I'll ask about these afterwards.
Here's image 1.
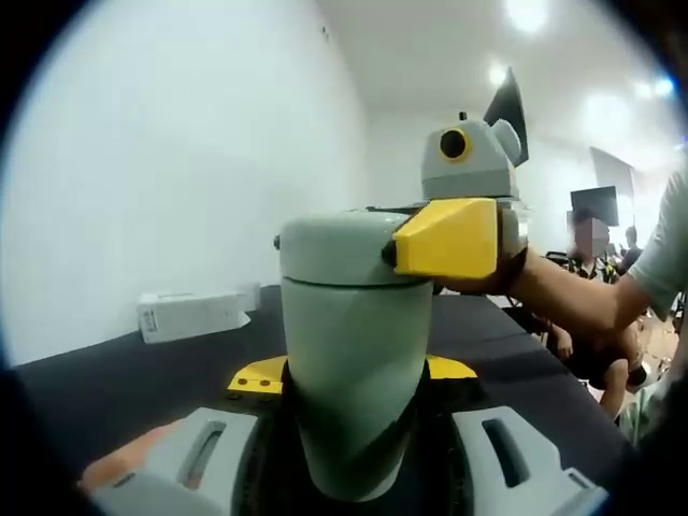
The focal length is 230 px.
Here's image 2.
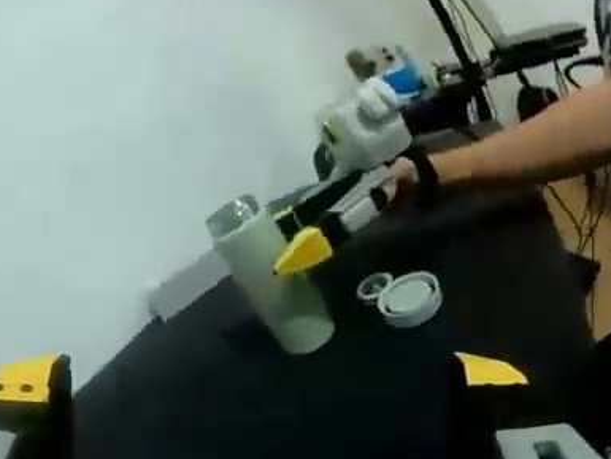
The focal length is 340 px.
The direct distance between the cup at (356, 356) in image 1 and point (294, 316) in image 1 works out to 0.026m.
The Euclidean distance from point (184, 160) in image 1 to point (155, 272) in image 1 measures 0.244m.
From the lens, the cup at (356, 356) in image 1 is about 0.070m away.
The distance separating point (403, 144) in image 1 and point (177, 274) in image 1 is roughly 2.431m.
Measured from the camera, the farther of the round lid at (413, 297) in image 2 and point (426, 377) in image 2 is the round lid at (413, 297) in image 2.
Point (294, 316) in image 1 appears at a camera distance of 0.078m.
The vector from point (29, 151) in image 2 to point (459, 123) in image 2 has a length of 1.324m.
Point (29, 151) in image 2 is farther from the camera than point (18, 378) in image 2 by 0.402m.
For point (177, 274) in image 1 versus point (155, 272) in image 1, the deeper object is point (177, 274) in image 1.
